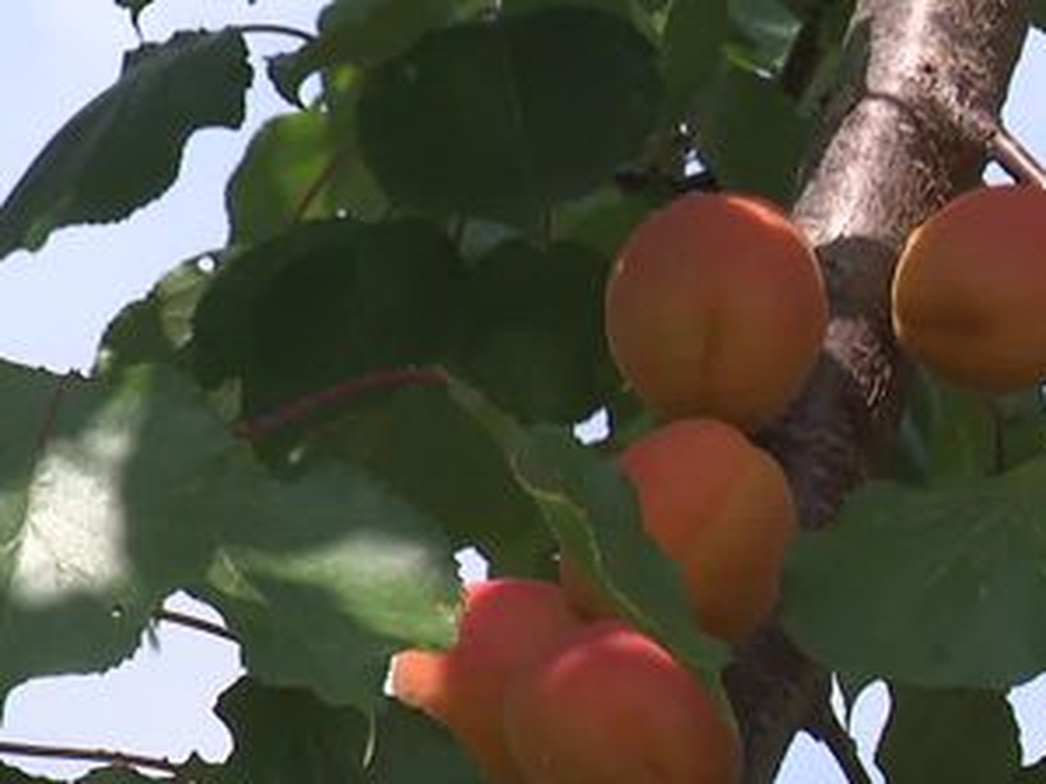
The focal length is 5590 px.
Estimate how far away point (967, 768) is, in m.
1.176
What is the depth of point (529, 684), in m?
1.180
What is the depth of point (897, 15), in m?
1.351
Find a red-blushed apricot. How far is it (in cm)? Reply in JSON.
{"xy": [715, 309], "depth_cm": 122.4}
